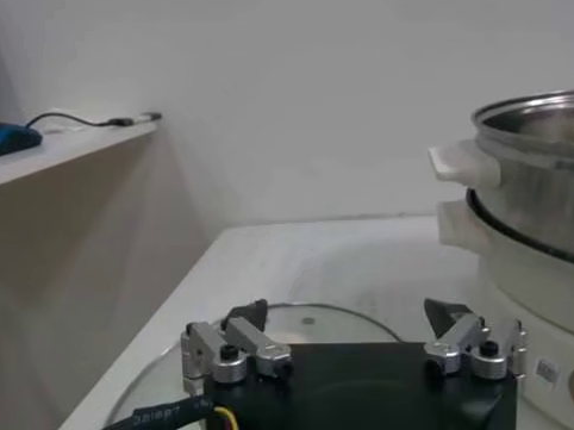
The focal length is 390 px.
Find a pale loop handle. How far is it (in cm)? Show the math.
Location: (463, 166)
Edge pixels: (431, 164), (498, 164)
Apparent size = 498 − 431 = 67 px
Real size ≈ 5.1 cm
Depth = focal length × real size ÷ apparent size = 390 × 5.1 ÷ 67 = 29.7 cm
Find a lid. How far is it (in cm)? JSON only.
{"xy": [300, 322], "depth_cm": 43.9}
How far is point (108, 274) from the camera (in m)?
0.819
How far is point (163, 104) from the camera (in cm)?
67.6
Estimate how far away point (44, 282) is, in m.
0.846
